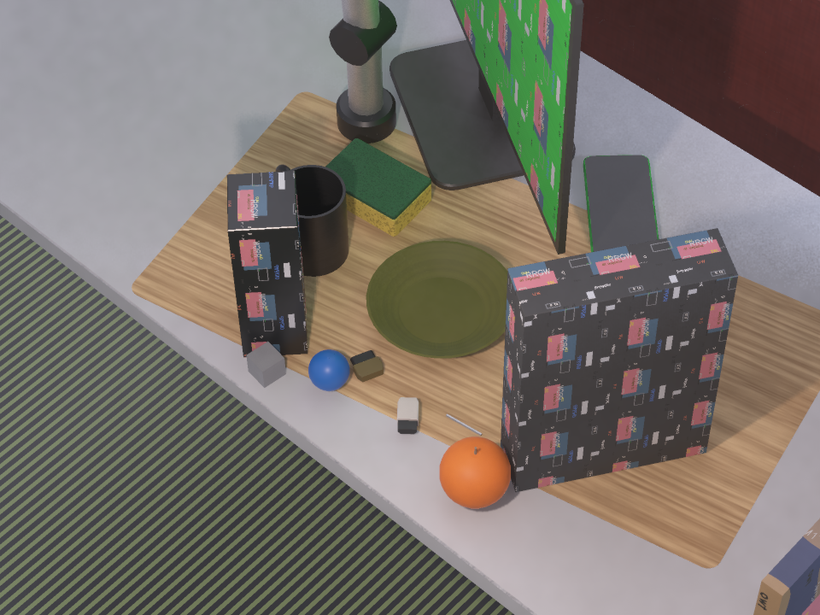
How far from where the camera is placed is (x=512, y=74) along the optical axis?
7.046ft

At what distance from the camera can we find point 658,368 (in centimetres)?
192.2

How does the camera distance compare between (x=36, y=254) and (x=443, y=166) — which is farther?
(x=36, y=254)

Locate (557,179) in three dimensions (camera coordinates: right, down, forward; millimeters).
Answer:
(148, -129, 2058)

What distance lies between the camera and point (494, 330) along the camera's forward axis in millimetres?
2137

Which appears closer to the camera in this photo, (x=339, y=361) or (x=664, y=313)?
(x=664, y=313)

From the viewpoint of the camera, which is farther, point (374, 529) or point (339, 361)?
point (374, 529)

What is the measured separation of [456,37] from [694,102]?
0.322 metres

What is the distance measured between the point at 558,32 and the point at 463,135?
0.405m

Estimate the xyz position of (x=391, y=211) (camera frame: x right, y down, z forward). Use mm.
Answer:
(-20, -104, 2217)

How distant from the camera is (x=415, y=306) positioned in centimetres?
217.5

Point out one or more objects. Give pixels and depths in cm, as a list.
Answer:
- mug [321,218]: 213.6 cm
- monitor [500,100]: 222.8 cm

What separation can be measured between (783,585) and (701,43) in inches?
40.35

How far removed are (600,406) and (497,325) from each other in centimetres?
22.6

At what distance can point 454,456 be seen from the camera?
198.7 centimetres

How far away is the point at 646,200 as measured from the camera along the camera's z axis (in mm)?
2259

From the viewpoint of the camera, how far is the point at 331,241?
2172mm

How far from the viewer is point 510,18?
6.891 feet
